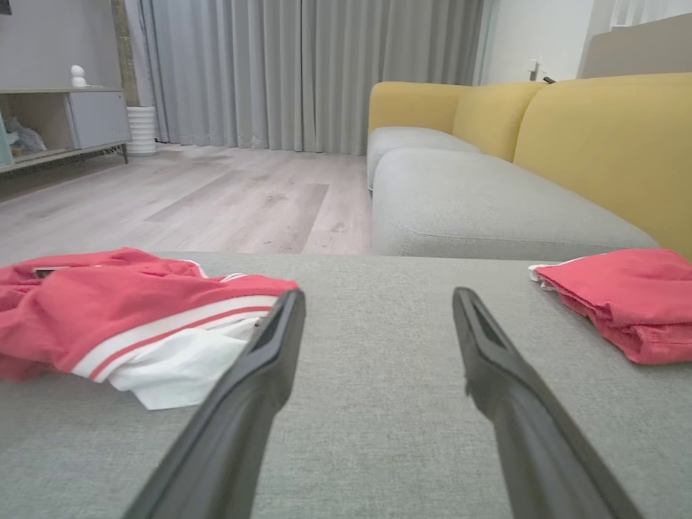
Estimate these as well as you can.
If I'm looking through this camera, how far away is point (65,429) in cm?

22.0

For this image, is point (278,234) less than 100 centimetres away from the camera?

No.

The folded garment at (665,306) or point (316,424): which one is farther away from the camera?

folded garment at (665,306)

Give me the range from the camera to point (20,106). (Unit: cm)

219.9

Please determine how far apart the folded garment at (665,306) and point (668,104) are. (Unit: cm)

79.9

What's the distance from my viewpoint to point (83,318) in cm?

23.3

